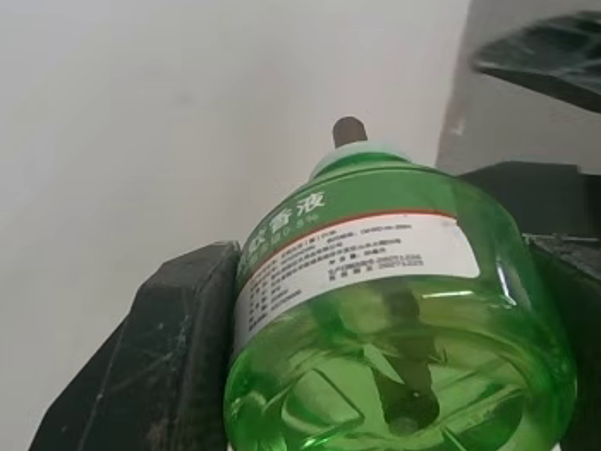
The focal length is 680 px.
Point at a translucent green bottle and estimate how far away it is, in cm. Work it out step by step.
Position in the image: (400, 384)
Opposite edges: (235, 314), (567, 349)
Size in pixels = √((567 - 235)² + (349 - 314)²) = 334 px
Physical size ≈ 3.8 cm
Distance = focal length × physical size / size in pixels = 680 × 3.8 / 334 = 7.7 cm
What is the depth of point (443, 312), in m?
0.071
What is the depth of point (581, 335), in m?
0.078
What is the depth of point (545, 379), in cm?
7.6
